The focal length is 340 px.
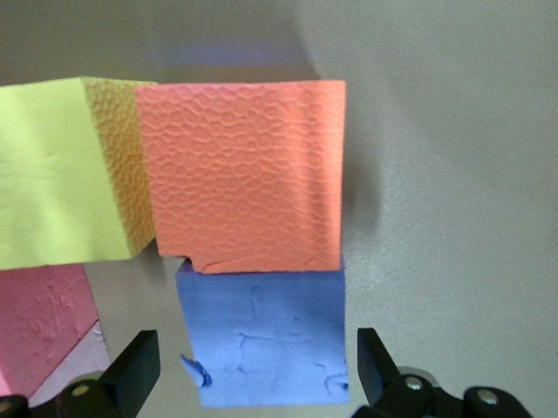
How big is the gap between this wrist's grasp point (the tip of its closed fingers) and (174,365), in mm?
75

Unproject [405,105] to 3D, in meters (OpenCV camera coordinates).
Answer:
(0.057, -0.048, 0.153)

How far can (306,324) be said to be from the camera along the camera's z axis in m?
0.119

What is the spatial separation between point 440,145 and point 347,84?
53mm

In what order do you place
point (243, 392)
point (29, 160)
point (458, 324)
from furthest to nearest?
point (458, 324) > point (243, 392) > point (29, 160)

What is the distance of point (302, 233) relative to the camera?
0.107m

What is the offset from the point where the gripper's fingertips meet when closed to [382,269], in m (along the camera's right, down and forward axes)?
(0.064, -0.028, 0.015)

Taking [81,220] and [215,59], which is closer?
[81,220]

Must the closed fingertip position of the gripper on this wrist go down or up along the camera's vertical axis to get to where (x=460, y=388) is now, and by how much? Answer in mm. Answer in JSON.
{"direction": "down", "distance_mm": 48}

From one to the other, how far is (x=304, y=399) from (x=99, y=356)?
0.130 metres

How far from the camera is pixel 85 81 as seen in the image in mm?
98

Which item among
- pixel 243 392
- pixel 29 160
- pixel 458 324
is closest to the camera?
pixel 29 160

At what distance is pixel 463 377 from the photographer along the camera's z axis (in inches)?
7.84

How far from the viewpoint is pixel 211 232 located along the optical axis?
107mm

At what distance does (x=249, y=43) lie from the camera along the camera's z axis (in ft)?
0.484

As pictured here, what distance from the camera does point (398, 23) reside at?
143mm

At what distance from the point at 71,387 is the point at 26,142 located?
7.6 cm

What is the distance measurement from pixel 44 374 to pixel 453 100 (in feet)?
0.727

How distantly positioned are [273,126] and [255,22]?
7.5 centimetres

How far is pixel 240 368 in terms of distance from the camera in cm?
12.7

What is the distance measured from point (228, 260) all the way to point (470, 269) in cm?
13.5

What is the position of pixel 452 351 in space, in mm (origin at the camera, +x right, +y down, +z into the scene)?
(99, 82, 194)

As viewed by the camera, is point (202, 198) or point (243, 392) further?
point (243, 392)

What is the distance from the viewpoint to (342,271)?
0.371 ft

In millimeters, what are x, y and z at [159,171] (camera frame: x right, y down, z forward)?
(-37, -12, 102)

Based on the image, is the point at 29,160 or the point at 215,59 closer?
the point at 29,160

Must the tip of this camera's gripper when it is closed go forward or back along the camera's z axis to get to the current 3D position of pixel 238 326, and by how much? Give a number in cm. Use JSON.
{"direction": "back", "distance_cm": 4.3}
